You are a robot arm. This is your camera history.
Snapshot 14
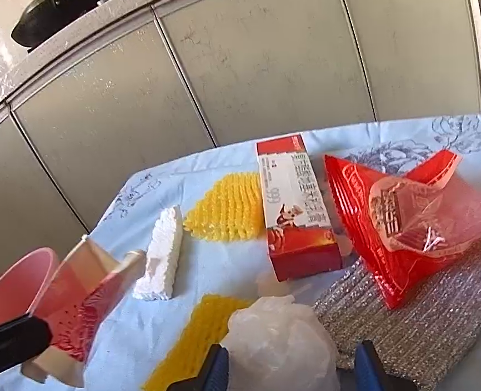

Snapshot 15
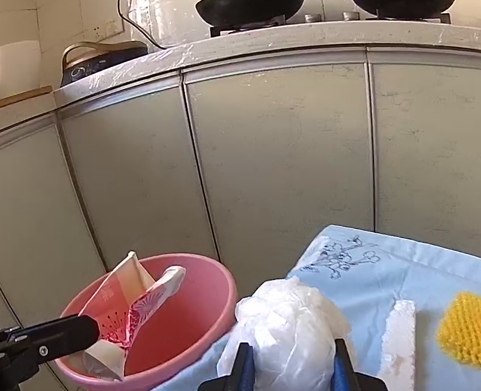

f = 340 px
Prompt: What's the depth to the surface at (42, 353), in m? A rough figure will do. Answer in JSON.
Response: {"answer_m": 0.14}

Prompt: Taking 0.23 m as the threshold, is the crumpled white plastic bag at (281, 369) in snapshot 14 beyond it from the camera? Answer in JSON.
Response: {"answer": false}

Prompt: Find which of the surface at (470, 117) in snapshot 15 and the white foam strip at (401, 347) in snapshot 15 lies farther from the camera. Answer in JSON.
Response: {"answer": "surface at (470, 117) in snapshot 15"}

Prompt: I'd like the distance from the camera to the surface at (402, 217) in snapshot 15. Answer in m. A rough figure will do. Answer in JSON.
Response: {"answer_m": 0.73}

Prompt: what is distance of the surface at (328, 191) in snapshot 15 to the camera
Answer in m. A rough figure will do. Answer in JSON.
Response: {"answer_m": 0.75}

